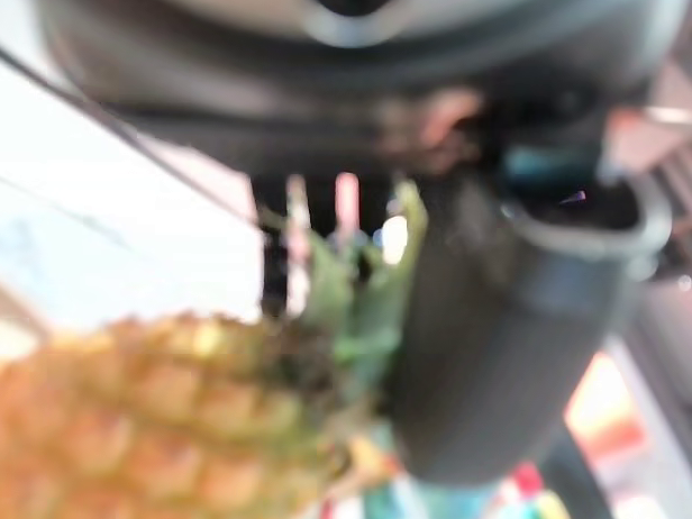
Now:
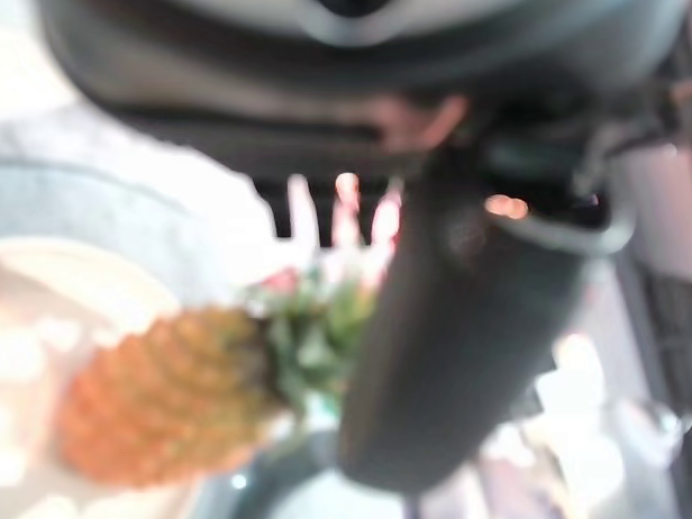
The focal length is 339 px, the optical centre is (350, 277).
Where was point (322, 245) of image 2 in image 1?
moved
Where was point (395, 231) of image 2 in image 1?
moved
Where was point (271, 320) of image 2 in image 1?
moved
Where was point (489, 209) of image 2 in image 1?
moved
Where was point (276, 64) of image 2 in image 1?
on the gripper
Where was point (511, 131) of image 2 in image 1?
on the gripper
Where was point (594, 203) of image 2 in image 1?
on the gripper
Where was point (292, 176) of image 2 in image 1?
on the gripper
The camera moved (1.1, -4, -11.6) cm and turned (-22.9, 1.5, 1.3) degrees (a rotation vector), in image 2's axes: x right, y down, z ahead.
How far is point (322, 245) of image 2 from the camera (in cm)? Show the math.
Same point in image 1: it moved, so can't triangulate
Depth by eye ≈ 15.3 cm
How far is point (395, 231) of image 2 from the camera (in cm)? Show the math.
Same point in image 1: it moved, so can't triangulate
Depth by eye ≈ 6.7 cm
